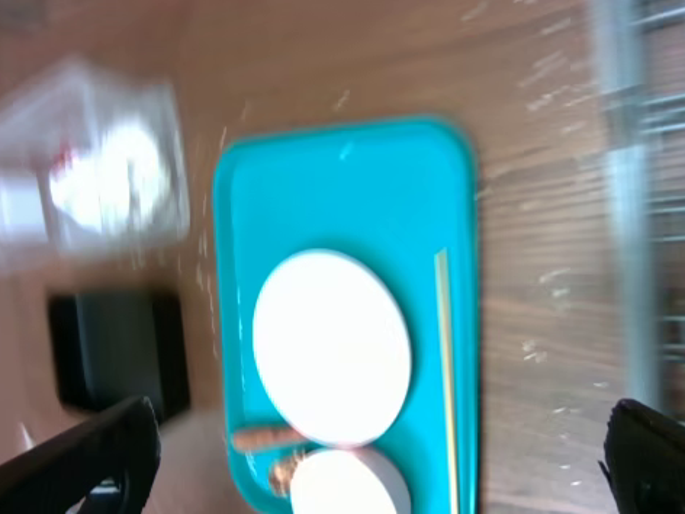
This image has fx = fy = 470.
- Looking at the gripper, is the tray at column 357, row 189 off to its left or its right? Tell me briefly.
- Left, that's it.
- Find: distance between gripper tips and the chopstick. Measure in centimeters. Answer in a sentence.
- The fingertips are 31.4 centimeters from the chopstick.
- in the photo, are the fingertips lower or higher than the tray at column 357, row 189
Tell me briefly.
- The fingertips are lower in the photo.
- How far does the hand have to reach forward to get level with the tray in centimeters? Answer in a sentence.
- That'd be 35.6 centimeters.
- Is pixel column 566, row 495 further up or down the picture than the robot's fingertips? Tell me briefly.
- Pixel column 566, row 495 is further down in the picture.
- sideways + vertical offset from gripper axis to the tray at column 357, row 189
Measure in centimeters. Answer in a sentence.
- Shift 2.4 centimeters left and 6.1 centimeters down.
